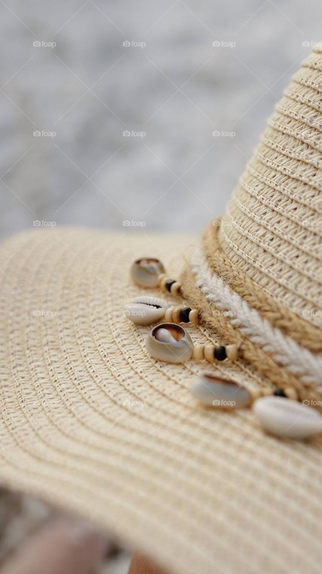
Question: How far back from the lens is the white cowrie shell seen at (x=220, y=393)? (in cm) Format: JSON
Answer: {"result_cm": 23.2}

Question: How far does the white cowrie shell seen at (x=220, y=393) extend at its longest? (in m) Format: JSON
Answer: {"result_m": 0.019}

